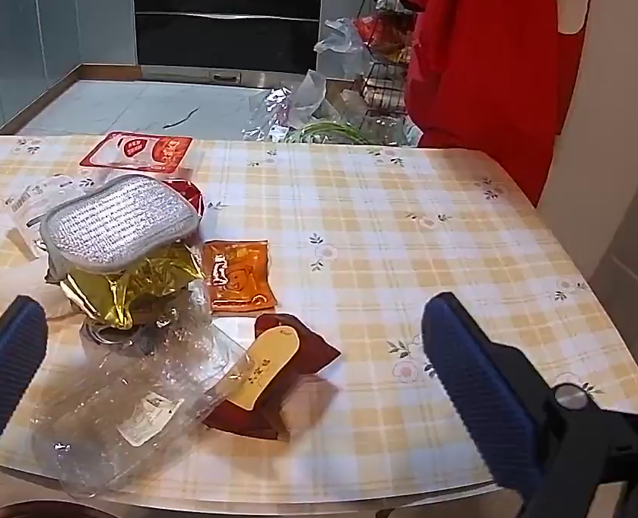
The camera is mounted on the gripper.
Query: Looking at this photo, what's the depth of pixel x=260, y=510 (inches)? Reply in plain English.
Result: Measured from the camera, pixel x=260, y=510 is 13.7 in away.
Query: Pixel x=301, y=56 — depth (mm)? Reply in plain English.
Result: From where the picture was taken, pixel x=301, y=56 is about 2101 mm away.
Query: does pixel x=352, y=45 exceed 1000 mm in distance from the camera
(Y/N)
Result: Y
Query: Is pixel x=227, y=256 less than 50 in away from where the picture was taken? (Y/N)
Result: Y
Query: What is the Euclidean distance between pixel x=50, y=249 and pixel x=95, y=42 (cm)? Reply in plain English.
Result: The actual distance between pixel x=50, y=249 and pixel x=95, y=42 is close to 217.5 cm.
